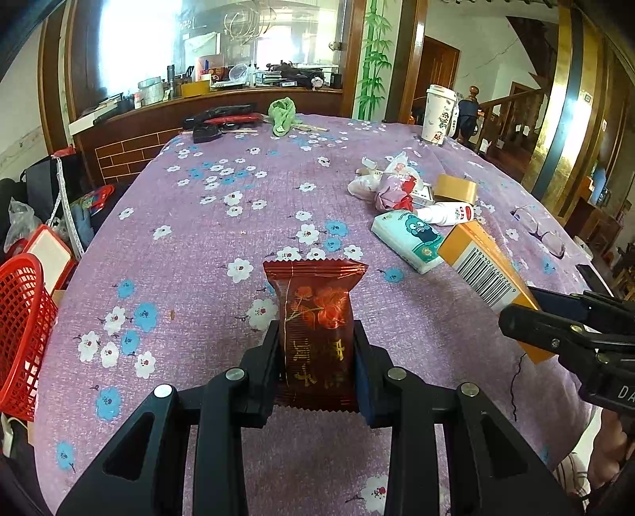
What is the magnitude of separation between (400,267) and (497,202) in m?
0.327

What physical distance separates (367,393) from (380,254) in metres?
0.172

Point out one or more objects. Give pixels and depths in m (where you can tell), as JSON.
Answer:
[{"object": "dark red snack wrapper", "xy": [316, 313], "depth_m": 0.100}, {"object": "red mesh basket", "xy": [20, 333]}, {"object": "purple flowered tablecloth", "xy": [222, 222], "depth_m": 0.246}, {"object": "box", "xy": [488, 274], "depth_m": 0.113}]

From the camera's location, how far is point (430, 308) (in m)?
0.188

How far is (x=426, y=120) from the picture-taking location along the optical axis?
0.568 meters

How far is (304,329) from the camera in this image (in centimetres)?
9.7

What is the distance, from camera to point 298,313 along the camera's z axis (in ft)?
0.330

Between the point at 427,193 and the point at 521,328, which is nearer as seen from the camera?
the point at 521,328

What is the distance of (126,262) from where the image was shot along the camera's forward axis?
0.627ft

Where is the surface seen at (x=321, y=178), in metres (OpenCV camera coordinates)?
(0.007, -0.122, 0.334)

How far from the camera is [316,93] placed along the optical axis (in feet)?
2.348

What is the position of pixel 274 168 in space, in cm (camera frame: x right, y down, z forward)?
(-6.4, -14.7, 35.1)

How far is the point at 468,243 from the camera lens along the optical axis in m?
0.120

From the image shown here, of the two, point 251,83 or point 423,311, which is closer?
point 423,311

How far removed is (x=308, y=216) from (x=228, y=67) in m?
0.862

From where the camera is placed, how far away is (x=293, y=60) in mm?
724

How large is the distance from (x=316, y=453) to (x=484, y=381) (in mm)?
135

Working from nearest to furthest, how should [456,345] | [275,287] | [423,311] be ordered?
[275,287] < [456,345] < [423,311]
